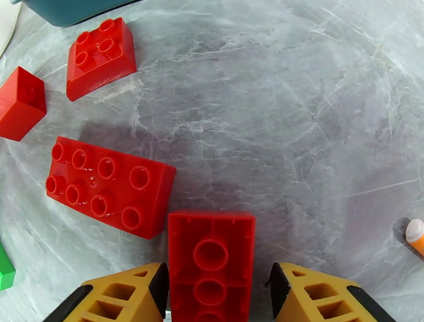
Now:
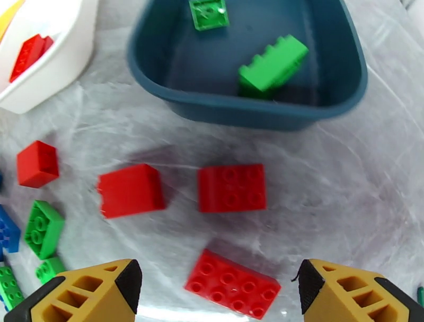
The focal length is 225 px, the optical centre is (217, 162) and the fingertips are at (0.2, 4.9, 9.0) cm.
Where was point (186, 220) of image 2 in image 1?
[61, 116]
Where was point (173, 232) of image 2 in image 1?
[51, 136]
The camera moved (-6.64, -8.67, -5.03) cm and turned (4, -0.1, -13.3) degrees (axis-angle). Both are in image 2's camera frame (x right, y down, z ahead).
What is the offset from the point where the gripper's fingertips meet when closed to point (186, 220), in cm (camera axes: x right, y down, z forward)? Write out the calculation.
Same point in image 1: (61, 116)
Lens distortion: too large to triangulate
Depth by eye ≈ 16.5 cm
Right of the camera = (x - centre x) * depth / focal length = (186 - 217) * 16.5 / 225 = -2.3 cm
Down from the camera = (y - centre y) * depth / focal length = (220 - 162) * 16.5 / 225 = 4.3 cm
From the fingertips = (right, down, depth) - fingertips = (-2.3, 4.3, 16.5) - (0.2, 4.9, 9.0) = (-2.5, -0.6, 7.5) cm
Would the fingertips close on that exact spot? no
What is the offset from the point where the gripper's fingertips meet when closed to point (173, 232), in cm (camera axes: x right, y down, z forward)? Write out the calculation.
Same point in image 1: (51, 136)
Lens distortion: too large to triangulate
Depth by eye ≈ 16.3 cm
Right of the camera ≈ -3.4 cm
Down from the camera ≈ 5.4 cm
From the fingertips = (right, down, depth) - fingertips = (-3.4, 5.4, 16.3) - (0.2, 4.9, 9.0) = (-3.6, 0.5, 7.3) cm
Would the fingertips close on that exact spot? no
